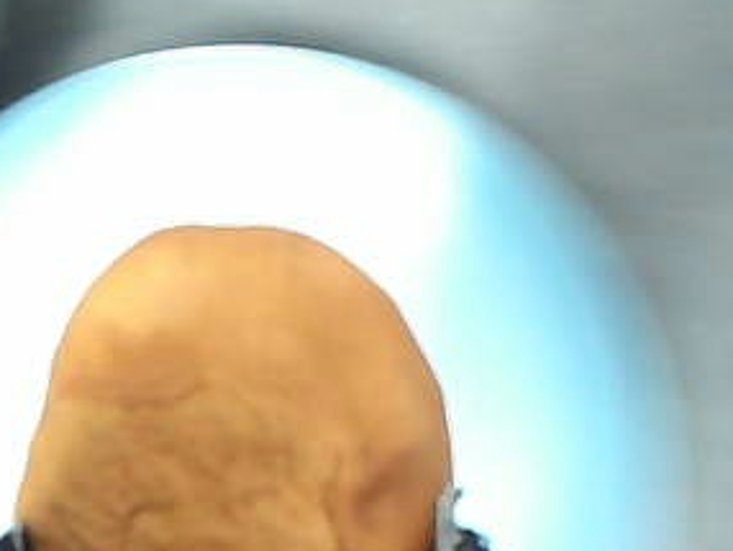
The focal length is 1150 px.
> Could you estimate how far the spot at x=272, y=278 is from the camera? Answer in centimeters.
12.7 cm
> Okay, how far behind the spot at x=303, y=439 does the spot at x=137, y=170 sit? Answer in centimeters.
19.8 cm
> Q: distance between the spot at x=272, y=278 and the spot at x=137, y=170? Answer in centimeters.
20.0 cm
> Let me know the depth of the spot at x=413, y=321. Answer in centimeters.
32.3 cm
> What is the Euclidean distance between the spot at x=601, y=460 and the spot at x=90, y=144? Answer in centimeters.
16.0 cm
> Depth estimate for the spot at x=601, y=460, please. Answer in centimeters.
30.9 cm
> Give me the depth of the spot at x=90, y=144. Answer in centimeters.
31.2 cm
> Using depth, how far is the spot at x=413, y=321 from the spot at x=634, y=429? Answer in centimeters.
6.6 cm
